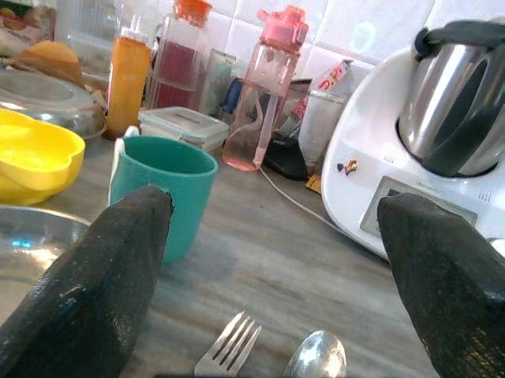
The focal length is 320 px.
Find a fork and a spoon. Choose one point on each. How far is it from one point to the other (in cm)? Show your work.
Fork: pixel (231, 346), depth ~ 22.0 cm
Spoon: pixel (316, 356), depth ~ 21.0 cm
Gap across the image ~ 5.7 cm
Depth gap = 22.0 - 21.0 = 1.0 cm
Distance = sqrt(gap across the image**2 + depth gap**2) = sqrt(5.7**2 + 1.0**2) = 5.8 cm
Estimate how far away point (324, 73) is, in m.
0.669
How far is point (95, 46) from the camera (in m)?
0.769
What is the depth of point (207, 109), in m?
0.705
